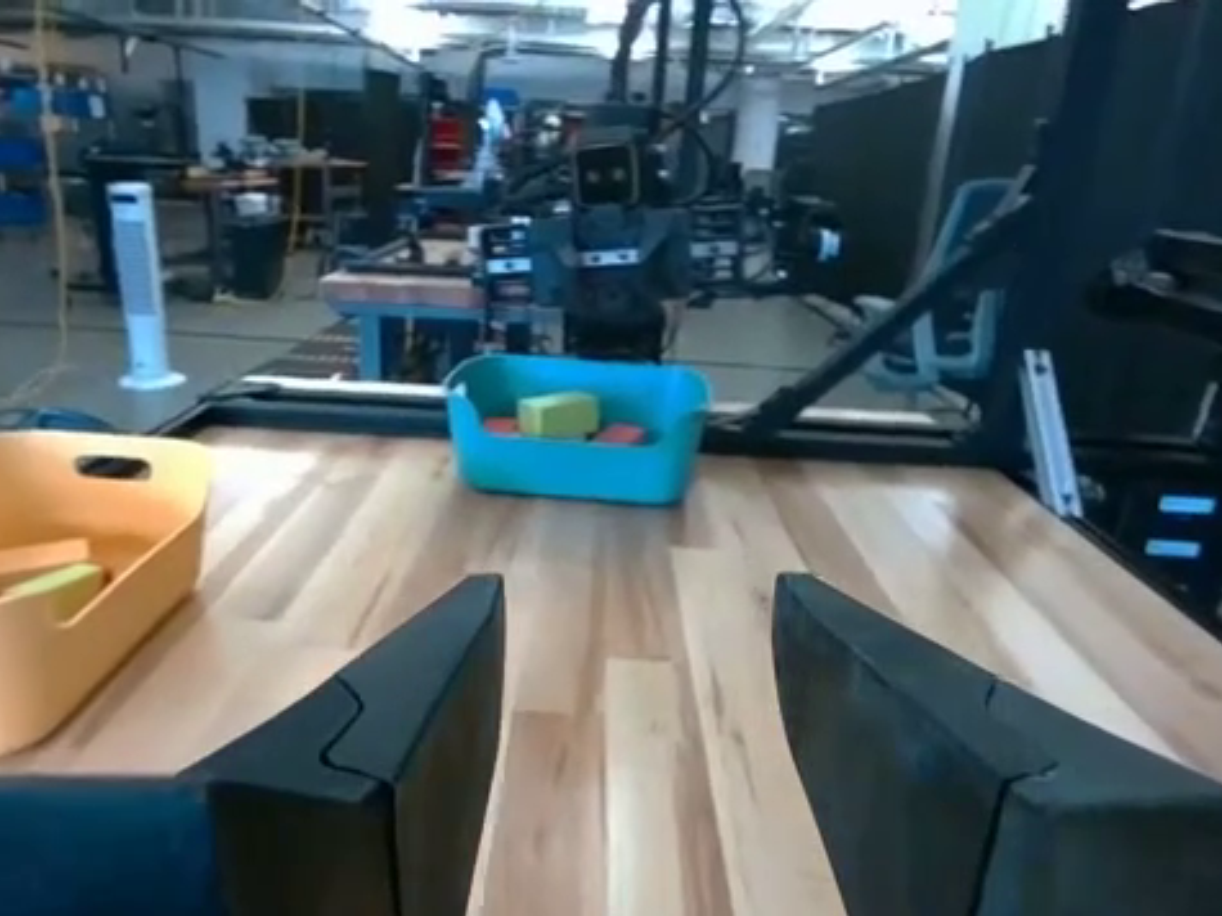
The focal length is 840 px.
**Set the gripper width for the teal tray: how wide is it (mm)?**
About 185 millimeters

